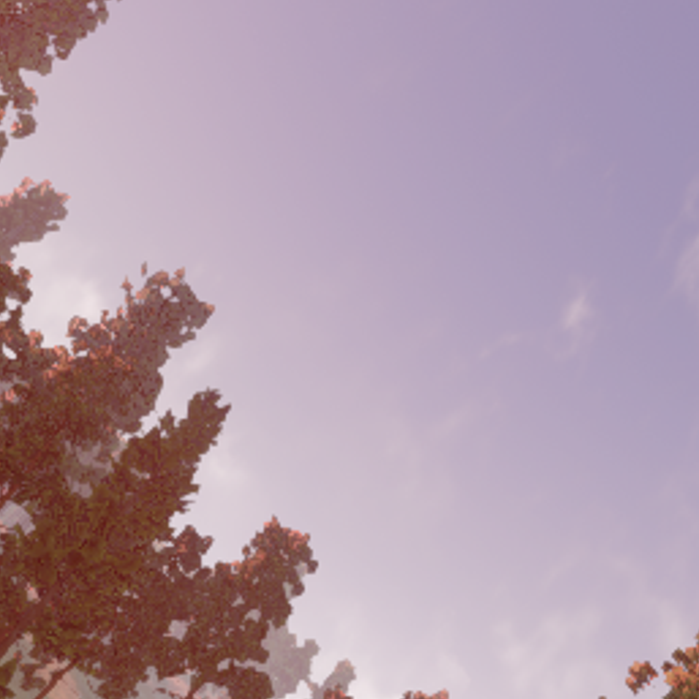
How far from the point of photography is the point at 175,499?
64.1 meters

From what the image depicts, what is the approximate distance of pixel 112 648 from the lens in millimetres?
62430

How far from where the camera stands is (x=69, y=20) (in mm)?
73199

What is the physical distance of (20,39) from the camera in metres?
72.6

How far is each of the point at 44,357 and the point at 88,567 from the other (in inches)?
734

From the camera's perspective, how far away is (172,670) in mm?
60521

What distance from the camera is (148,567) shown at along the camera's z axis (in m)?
64.5

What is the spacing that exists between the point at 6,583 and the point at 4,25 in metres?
48.0

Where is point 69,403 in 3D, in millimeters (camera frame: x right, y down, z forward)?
(-19940, 3883, 60499)

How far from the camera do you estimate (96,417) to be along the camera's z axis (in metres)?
64.6

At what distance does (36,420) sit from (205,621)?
19.4m

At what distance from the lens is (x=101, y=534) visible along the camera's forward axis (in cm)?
5963

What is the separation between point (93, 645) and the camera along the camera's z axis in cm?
6187

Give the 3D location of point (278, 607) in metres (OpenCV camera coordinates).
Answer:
(-5.52, 19.62, 65.51)

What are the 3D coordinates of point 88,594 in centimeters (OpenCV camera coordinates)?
(-1853, 1728, 6020)
